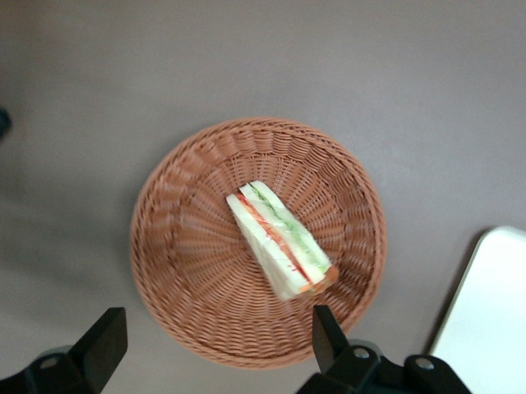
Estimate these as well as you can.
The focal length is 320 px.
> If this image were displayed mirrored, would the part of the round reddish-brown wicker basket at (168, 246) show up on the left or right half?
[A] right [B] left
A
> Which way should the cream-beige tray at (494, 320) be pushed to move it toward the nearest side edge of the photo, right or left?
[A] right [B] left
A
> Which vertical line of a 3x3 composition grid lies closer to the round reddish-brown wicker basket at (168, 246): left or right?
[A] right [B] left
B
